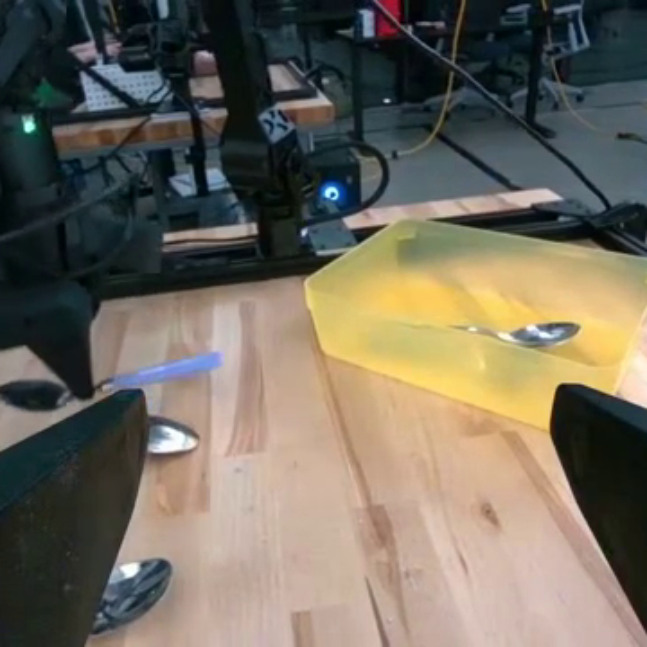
fingers to the spoon seen at column 552, row 338 forward along the gripper's axis (inches): 14.1
lateral gap from the jaws to the spoon seen at column 552, row 338 (inches): right: 7.5
